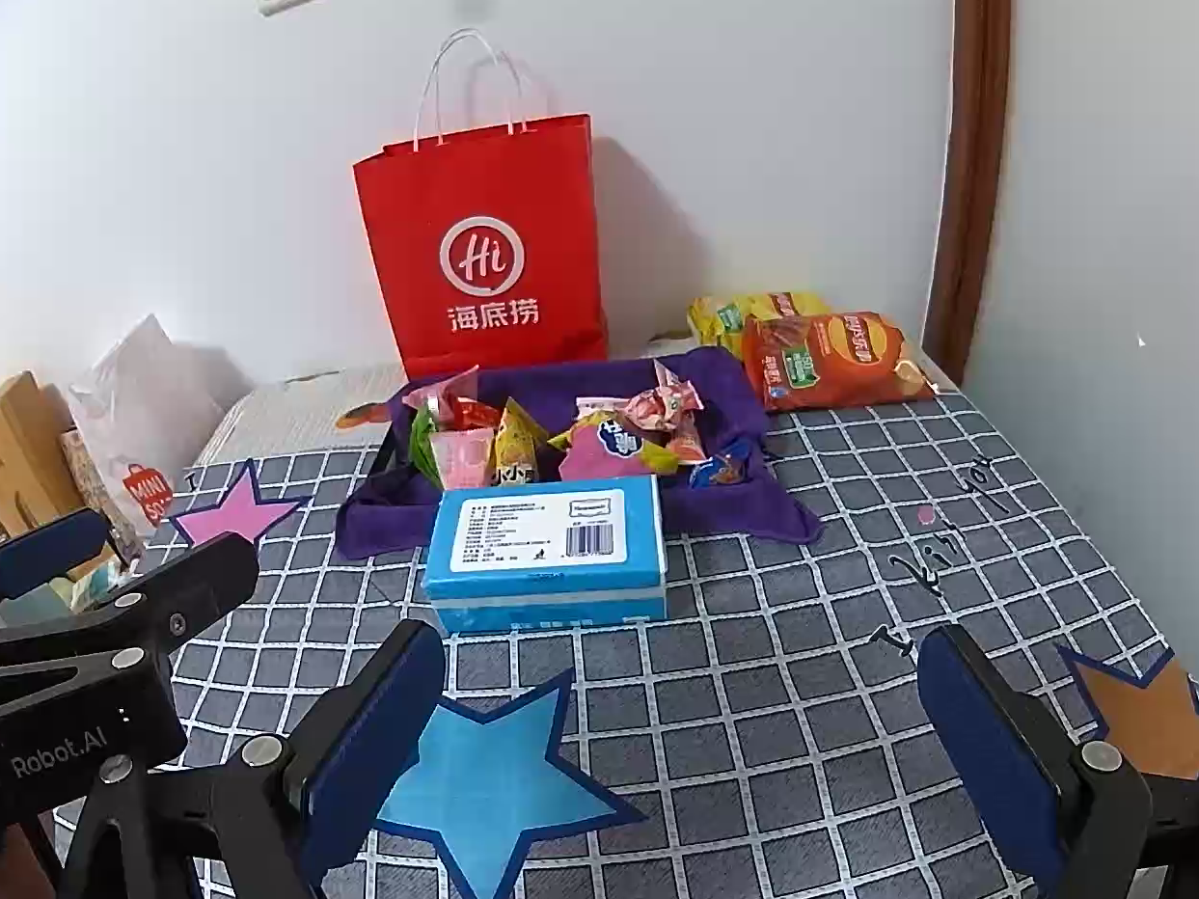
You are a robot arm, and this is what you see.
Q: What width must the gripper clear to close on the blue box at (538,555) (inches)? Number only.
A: 3.9
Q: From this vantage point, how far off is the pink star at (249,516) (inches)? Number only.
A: 18.3
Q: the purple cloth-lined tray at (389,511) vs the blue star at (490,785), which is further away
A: purple cloth-lined tray
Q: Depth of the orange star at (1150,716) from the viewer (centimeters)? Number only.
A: 28.5
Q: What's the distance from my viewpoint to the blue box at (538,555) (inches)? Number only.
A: 14.3
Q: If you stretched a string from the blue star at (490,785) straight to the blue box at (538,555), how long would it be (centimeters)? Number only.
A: 14.7
